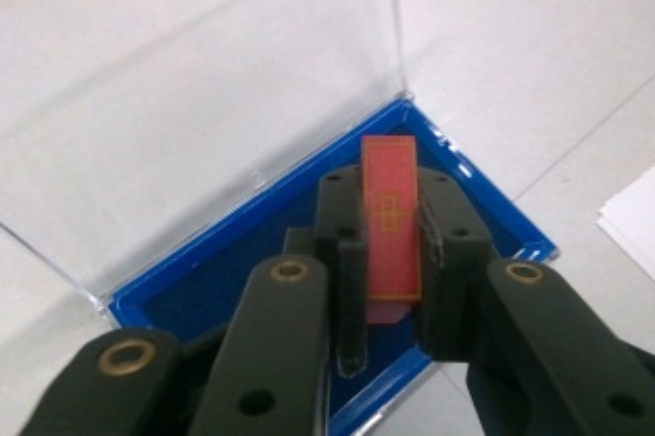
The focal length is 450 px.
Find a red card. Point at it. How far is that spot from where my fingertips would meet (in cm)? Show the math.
Where the fingertips would meet: pixel (370, 228), depth ~ 10.8 cm
Red card: pixel (389, 220), depth ~ 10.1 cm
Forward = object depth - fingertip depth = 10.1 - 10.8 = -0.7 cm
Right of the fingertips ~ 0.4 cm
Down from the fingertips ~ -0.2 cm
Straight-line distance = sqrt(forward**2 + right**2 + down**2) = sqrt((-0.7)**2 + 0.4**2 + (-0.2)**2) = 0.8 cm
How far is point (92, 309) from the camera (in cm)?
16.1
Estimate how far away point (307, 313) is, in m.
0.069
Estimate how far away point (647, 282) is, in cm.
17.4
